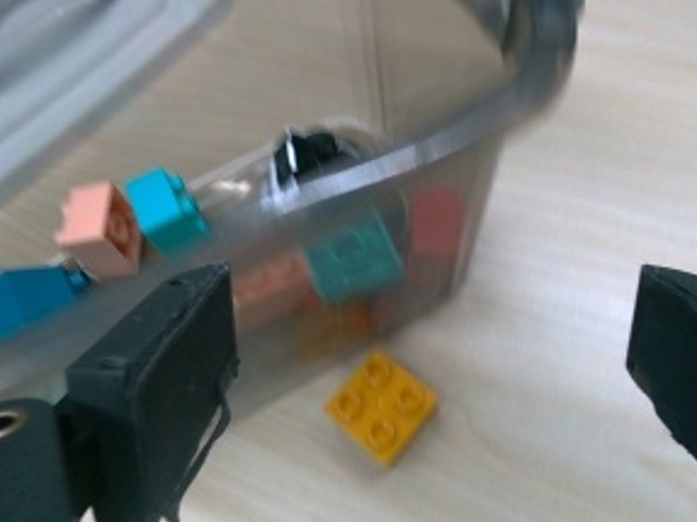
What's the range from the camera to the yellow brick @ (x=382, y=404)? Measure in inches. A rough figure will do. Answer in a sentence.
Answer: The z-distance from the camera to the yellow brick @ (x=382, y=404) is 8 in.
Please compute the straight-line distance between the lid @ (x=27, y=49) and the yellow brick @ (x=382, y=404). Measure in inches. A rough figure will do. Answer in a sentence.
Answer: A string stretched from the lid @ (x=27, y=49) to the yellow brick @ (x=382, y=404) would measure 13 in.
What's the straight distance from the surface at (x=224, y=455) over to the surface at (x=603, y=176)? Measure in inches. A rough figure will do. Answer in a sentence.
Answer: From the surface at (x=224, y=455) to the surface at (x=603, y=176) it is 8 in.
